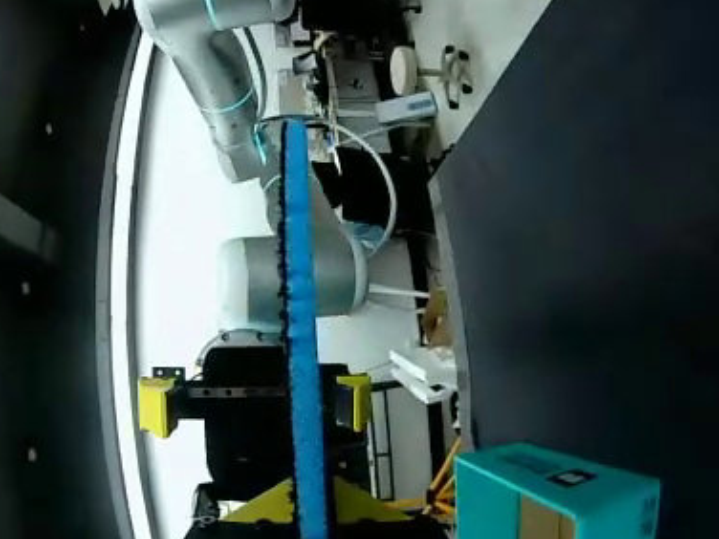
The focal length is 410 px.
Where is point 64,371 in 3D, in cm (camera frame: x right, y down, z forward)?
(-224.7, 71.5, 240.9)

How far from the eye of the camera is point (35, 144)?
256.0 centimetres

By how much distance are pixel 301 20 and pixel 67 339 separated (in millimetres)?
3075

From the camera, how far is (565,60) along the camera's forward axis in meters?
0.478

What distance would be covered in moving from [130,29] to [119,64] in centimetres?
57.2

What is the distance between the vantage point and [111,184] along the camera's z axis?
2.863 m

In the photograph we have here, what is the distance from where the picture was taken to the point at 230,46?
0.429m

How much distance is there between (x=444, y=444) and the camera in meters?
3.030

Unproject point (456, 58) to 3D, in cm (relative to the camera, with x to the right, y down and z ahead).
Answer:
(63.9, -137.0, 230.2)

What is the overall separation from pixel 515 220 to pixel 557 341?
228 millimetres

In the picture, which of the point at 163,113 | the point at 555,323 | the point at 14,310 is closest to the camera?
the point at 555,323

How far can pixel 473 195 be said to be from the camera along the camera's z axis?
2.785 feet

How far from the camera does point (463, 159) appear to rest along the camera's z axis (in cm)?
87.1

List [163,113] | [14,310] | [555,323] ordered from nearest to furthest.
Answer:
[555,323] → [14,310] → [163,113]

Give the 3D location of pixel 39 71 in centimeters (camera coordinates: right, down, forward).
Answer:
(-277.1, -195.1, 246.8)

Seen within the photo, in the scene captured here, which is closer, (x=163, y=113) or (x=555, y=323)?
(x=555, y=323)

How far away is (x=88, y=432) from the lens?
2344 mm

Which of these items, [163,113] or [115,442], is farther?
[163,113]

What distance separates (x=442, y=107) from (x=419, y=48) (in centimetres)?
70.9

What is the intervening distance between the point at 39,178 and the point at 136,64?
4.958ft

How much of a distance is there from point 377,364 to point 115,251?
228.9cm

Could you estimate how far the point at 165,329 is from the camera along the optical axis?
2959 mm

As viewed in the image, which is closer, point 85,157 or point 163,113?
point 85,157
